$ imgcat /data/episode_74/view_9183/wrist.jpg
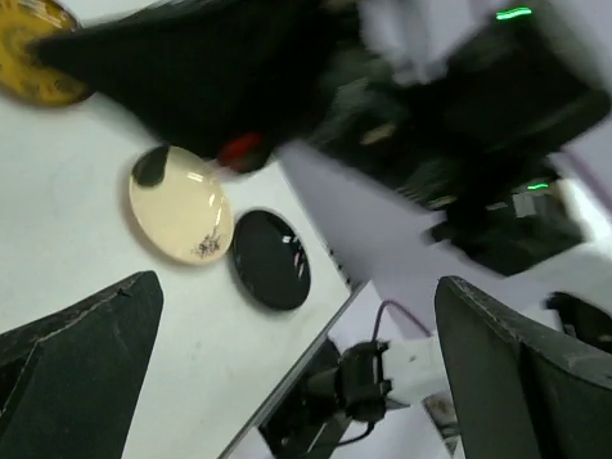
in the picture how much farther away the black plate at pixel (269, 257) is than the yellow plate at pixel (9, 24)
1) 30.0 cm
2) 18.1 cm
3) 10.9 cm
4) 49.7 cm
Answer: 2)
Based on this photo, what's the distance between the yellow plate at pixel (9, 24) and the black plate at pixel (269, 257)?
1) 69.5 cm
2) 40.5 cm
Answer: 2)
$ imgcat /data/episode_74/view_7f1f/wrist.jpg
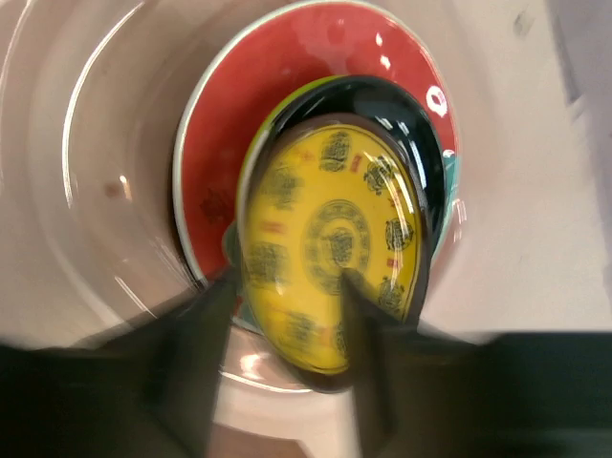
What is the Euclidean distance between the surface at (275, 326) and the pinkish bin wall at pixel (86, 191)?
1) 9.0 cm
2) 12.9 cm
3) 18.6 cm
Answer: 2)
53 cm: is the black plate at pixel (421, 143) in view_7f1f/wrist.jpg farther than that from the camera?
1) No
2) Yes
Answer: 1)
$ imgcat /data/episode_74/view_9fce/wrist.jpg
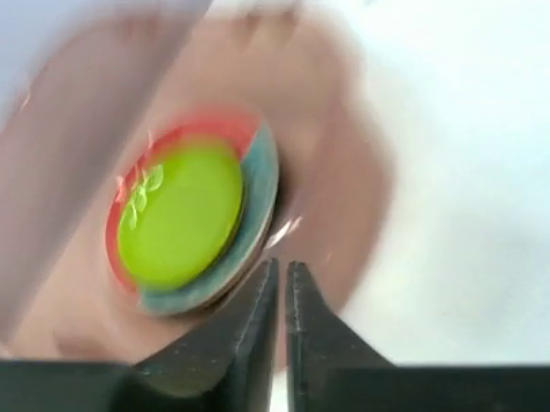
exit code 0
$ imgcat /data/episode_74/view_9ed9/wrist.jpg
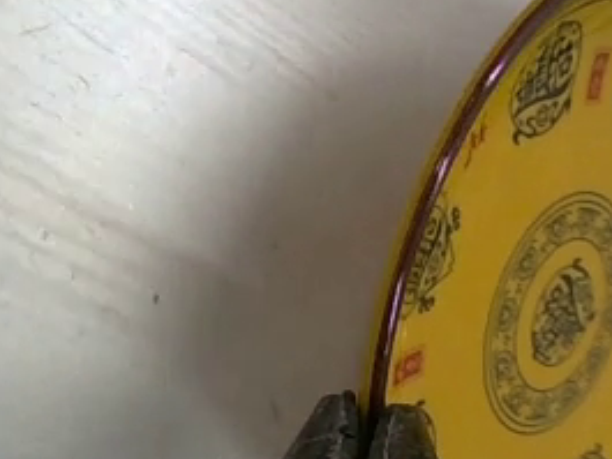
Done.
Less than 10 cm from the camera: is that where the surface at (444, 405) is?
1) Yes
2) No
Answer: 2)
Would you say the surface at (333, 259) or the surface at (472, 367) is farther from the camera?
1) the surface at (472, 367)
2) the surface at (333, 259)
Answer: 2)
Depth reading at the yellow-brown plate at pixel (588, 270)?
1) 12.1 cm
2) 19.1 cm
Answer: 2)
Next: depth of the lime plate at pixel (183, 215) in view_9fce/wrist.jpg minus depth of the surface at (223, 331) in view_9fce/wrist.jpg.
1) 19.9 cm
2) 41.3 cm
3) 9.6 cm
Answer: 2)
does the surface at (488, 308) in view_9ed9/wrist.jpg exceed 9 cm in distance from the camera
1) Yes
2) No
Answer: 1)
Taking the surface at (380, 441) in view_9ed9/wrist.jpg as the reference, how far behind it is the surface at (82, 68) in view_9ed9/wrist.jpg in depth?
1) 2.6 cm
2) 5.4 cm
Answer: 2)
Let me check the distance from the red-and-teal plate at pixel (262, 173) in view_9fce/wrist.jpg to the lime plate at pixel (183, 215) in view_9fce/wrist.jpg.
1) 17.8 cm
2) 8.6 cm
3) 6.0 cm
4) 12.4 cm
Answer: 2)
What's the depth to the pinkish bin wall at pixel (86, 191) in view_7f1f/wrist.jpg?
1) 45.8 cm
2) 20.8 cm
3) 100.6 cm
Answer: 2)
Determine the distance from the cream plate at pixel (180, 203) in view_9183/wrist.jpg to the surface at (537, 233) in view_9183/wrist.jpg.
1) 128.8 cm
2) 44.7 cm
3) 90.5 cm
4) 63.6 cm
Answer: 2)
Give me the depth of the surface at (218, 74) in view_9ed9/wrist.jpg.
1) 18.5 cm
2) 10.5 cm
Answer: 1)
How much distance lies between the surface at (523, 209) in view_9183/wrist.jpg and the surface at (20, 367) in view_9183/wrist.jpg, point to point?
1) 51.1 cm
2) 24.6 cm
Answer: 2)
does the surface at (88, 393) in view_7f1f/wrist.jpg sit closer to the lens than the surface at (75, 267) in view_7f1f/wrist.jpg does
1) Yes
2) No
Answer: 1)
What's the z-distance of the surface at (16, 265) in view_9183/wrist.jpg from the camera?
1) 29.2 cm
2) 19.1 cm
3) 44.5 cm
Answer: 3)
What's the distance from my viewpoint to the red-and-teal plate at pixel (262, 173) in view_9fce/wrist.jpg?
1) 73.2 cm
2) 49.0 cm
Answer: 2)
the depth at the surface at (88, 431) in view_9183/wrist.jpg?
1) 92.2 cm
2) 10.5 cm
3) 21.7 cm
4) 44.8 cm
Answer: 2)
